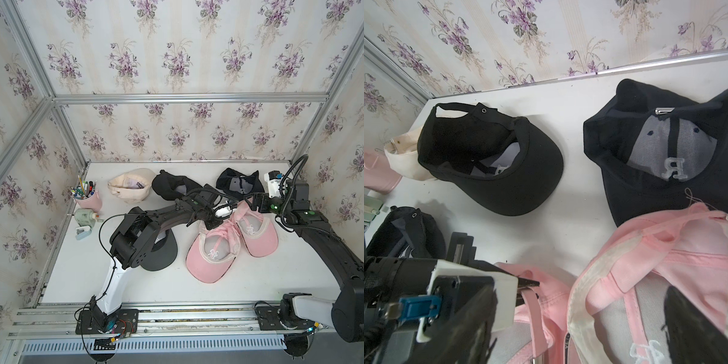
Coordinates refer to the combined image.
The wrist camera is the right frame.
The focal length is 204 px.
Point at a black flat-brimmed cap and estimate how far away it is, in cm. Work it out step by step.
Location: (509, 186)
Edge pixels: (428, 115), (553, 192)
Span in pixels = √((553 - 428)² + (192 - 115)²) = 147 px
Real span ≈ 24.8 cm
Distance from the camera = focal length · real span / span in pixels = 204 · 24.8 / 147 = 34.4 cm
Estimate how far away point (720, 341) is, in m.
0.064
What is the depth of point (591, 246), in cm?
29.8
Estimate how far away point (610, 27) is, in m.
0.411
